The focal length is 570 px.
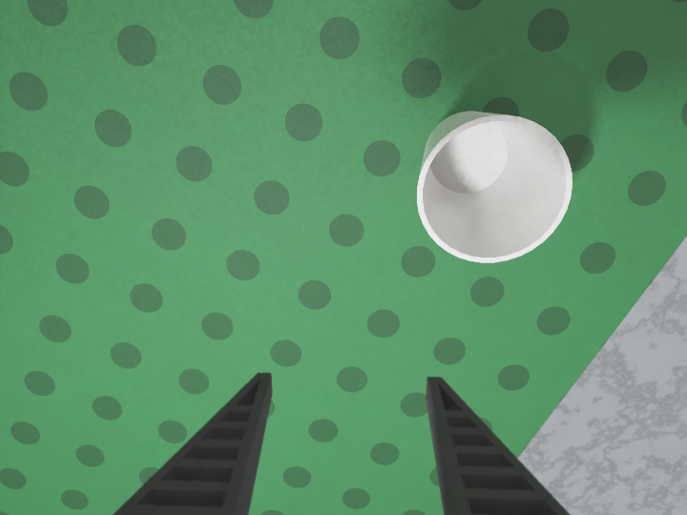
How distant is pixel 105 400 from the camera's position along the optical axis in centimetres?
46.7

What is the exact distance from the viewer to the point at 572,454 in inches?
51.60

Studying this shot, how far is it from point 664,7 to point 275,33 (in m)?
0.232

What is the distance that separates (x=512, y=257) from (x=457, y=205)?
0.211 feet

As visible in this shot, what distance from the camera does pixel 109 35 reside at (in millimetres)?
354

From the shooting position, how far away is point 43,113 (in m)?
0.375

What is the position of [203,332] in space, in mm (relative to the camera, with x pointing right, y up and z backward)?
(-107, -57, -439)

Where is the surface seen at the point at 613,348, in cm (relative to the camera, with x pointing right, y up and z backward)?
(56.1, -19.0, -119.5)

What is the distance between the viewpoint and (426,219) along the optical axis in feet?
1.011

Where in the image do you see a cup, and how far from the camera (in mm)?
[492, 186], 378 mm

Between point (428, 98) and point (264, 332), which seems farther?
point (264, 332)

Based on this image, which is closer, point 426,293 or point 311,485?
point 426,293

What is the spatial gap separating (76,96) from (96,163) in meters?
0.044

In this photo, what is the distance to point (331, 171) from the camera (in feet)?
1.262

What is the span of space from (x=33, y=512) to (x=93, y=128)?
36.7 centimetres

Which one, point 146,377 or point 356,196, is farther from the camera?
point 146,377

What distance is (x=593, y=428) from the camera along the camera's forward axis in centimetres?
127.9

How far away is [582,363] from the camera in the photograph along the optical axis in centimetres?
44.0
